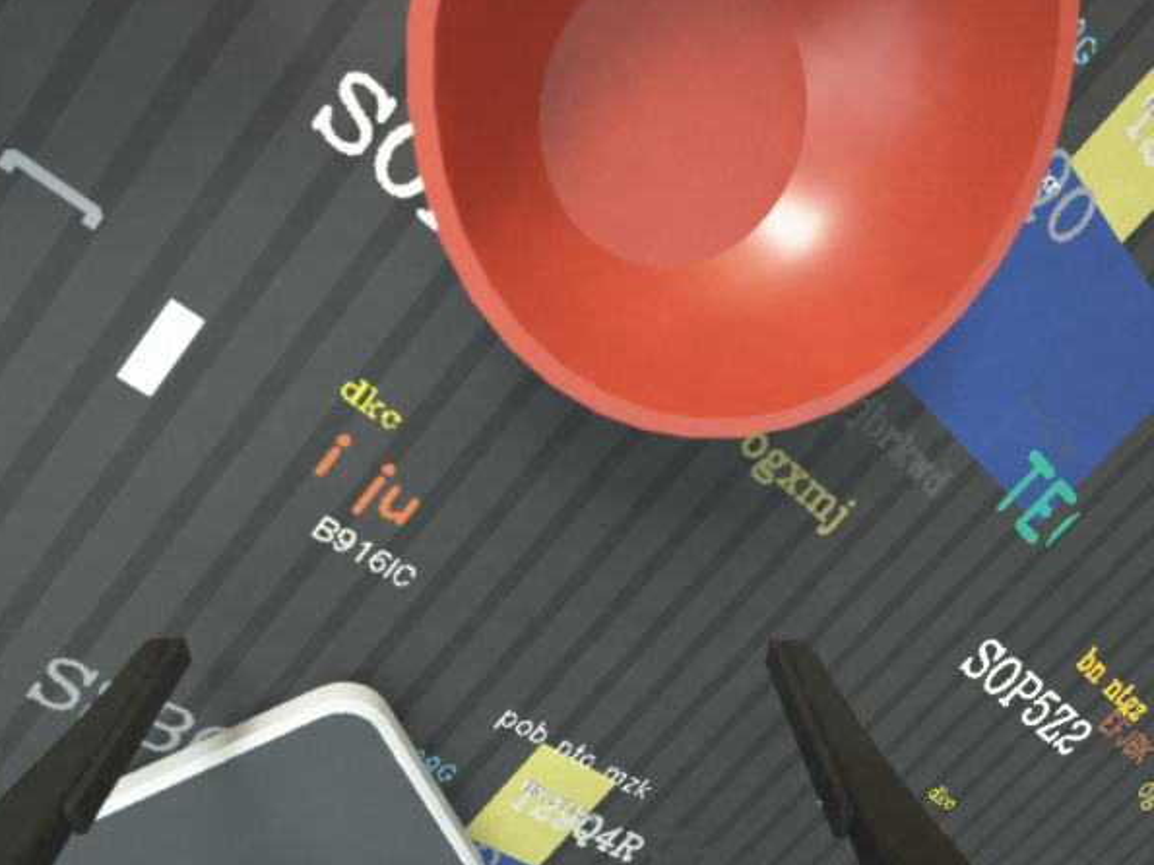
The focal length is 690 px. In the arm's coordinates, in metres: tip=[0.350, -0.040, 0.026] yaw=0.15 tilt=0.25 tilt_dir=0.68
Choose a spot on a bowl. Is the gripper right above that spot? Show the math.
Bowl: pixel (732, 177)
Spot straight below the gripper: (462, 578)
Offset right in the picture ≈ 0.051 m
Offset up in the picture ≈ 0.076 m
Picture right, in the arm's axes = (cos(yaw), sin(yaw)) = (cos(0.15), sin(0.15)) = (0.989, 0.149)
Picture up, in the arm's axes = (-sin(yaw), cos(yaw)) = (-0.149, 0.989)
Move = offset right · picture right + offset up · picture up = 0.051 · (0.989, 0.149) + 0.076 · (-0.149, 0.989) = (0.039, 0.083) m
Target = tip + move = (0.350, -0.040) + (0.039, 0.083) = (0.389, 0.043) m
Distance to move = √(0.039² + 0.083²) = 0.092 m
Lined up (within 0.02 m)? 0.092 ≥ 0.02, so no
